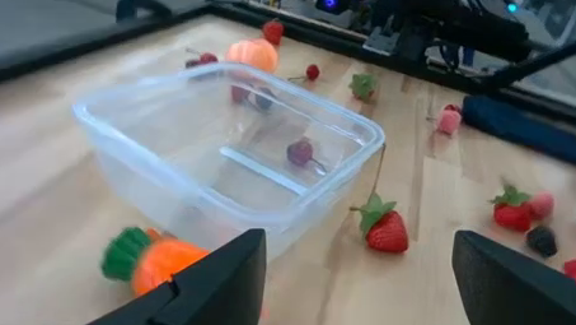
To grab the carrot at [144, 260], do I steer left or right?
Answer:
Left.
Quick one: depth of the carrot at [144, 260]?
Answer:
24.2 centimeters.
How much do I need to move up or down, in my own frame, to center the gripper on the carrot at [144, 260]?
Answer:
7.4 centimeters down.
